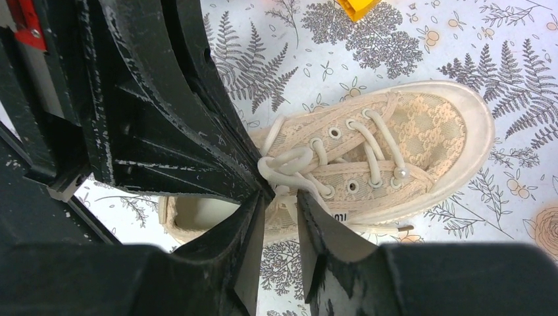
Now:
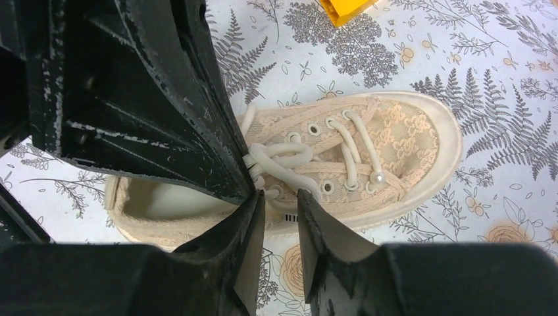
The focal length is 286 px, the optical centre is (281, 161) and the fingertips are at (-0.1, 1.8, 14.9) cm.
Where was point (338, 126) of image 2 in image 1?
[358, 127]
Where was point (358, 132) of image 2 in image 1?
[379, 130]
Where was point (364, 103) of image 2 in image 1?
[384, 99]
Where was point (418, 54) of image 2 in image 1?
[445, 36]
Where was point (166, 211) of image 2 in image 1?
[209, 221]
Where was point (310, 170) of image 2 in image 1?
[334, 172]
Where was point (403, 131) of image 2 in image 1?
[428, 122]
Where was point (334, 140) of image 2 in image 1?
[355, 141]
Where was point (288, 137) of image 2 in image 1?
[310, 143]
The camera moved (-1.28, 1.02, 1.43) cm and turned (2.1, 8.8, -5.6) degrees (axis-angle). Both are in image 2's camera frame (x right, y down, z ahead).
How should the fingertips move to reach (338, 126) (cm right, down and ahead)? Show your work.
In image 1: (358, 127)
Lens distortion: small
With the camera's turn undone = (358, 127) rotated by (-2.1, -8.8, 5.6) degrees = (315, 144)
Parallax in x = 315 − 338 = -23 px
Pixels from centre = 315 − 281 = 34 px
Depth = (focal length × move right − pixels from centre × move ahead) ÷ parallax = (286 × (-1.28) − 34 × 1.43) ÷ (-23) = (-366.08 − 48.62) ÷ (-23) = -414.7 ÷ (-23) = 18.0 cm
Right of the camera = (x − centre x) × depth ÷ focal length = (338 − 281) × 18.0 ÷ 286 = 3.6 cm
Down from the camera = (y − centre y) × depth ÷ focal length = (126 − 161) × 18.0 ÷ 286 = -2.2 cm
Offset = (right, down, depth) − fingertips = (3.6, -2.2, 18.0) − (-0.1, 1.8, 14.9) = (3.7, -4.0, 3.1) cm
Between the fingers? no
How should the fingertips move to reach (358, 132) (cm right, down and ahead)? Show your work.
In image 1: (379, 130)
Lens distortion: small
With the camera's turn undone = (379, 130) rotated by (-2.1, -8.8, 5.6) degrees = (334, 149)
Parallax in x = 334 − 358 = -24 px
Pixels from centre = 334 − 281 = 53 px
Depth = (focal length × move right − pixels from centre × move ahead) ÷ parallax = (286 × (-1.28) − 53 × 1.43) ÷ (-24) = (-366.08 − 75.79) ÷ (-24) = -441.87 ÷ (-24) = 18.4 cm
Right of the camera = (x − centre x) × depth ÷ focal length = (358 − 281) × 18.4 ÷ 286 = 5.0 cm
Down from the camera = (y − centre y) × depth ÷ focal length = (132 − 161) × 18.4 ÷ 286 = -1.9 cm
Offset = (right, down, depth) − fingertips = (5.0, -1.9, 18.4) − (-0.1, 1.8, 14.9) = (5.1, -3.7, 3.5) cm
Between the fingers? no
